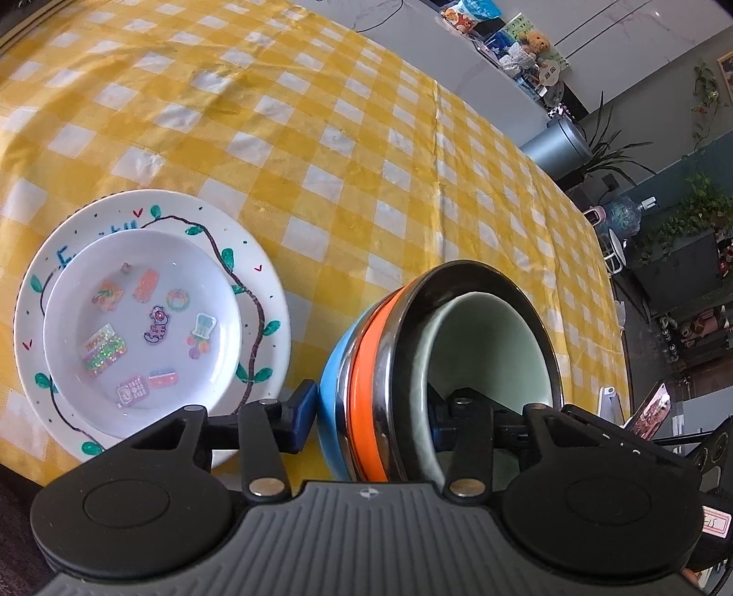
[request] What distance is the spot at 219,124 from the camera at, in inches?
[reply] 7.9
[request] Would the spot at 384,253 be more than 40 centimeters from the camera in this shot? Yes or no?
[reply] no
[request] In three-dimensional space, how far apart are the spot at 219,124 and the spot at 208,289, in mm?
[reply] 137
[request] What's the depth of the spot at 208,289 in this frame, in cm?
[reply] 14.4
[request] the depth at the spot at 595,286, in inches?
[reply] 19.6
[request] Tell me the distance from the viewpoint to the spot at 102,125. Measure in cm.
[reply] 14.9
